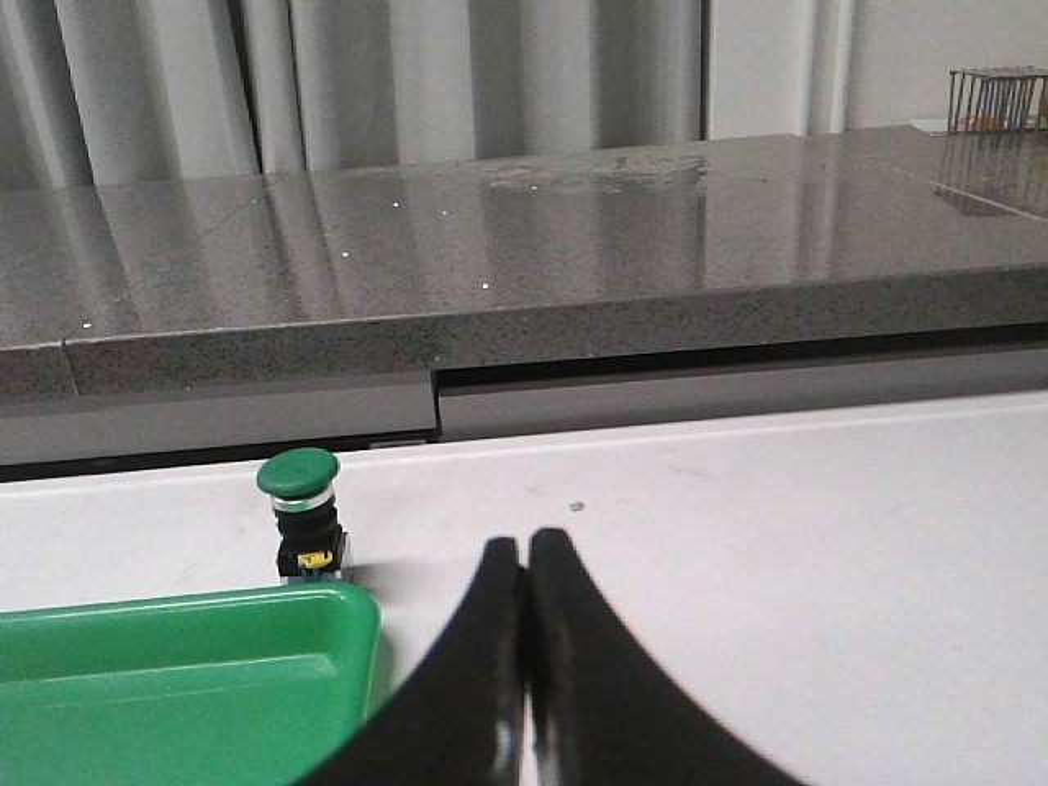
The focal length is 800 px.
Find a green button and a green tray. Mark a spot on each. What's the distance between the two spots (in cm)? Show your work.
Green button: at (297, 474), depth ≈ 38.5 cm
Green tray: at (223, 688), depth ≈ 36.6 cm
Difference across the image ≈ 9.8 cm
Depth difference = 38.5 - 36.6 = 1.9 cm
Straight-line distance = √(difference across the image² + depth difference²) = √(9.8² + 1.9²) = 10.0 cm
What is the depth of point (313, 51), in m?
1.05
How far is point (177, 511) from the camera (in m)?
0.51
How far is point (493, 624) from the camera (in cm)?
8.7
